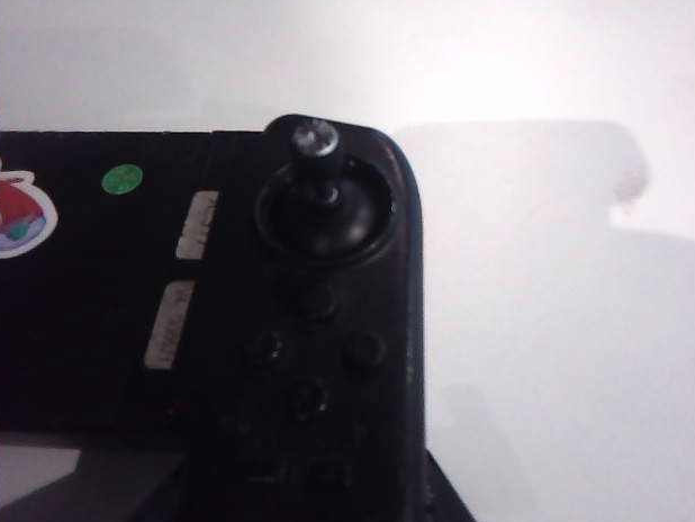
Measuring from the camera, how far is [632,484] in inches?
4.26

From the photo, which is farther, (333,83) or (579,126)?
(333,83)

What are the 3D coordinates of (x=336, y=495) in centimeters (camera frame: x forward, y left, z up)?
(7.6, 0.2, -3.5)

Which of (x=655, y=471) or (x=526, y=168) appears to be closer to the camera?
(x=655, y=471)

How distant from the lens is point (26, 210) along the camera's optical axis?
0.406ft

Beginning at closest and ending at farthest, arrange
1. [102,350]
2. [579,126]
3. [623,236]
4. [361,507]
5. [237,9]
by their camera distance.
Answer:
[361,507], [102,350], [623,236], [579,126], [237,9]

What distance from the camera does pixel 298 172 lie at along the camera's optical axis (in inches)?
3.89

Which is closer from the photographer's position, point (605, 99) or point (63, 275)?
point (63, 275)

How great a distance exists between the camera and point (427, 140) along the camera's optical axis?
16.3cm

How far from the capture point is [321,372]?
0.09 metres

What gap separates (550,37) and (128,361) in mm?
173

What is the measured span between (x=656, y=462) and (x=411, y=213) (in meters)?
0.08

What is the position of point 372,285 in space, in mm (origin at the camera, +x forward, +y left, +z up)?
(94, -5, -4)

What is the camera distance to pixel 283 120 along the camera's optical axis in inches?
4.73

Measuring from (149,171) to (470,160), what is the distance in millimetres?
92

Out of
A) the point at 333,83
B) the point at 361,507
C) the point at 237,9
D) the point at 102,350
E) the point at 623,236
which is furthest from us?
the point at 237,9

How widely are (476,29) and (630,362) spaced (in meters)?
0.13

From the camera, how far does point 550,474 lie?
0.11 metres

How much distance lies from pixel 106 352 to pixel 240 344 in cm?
3.2

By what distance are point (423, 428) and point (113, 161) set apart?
0.10 metres

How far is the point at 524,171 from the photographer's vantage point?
15.3 centimetres

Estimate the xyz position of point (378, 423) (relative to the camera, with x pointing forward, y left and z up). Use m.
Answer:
(0.082, -0.005, -0.026)

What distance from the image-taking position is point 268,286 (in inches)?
3.77
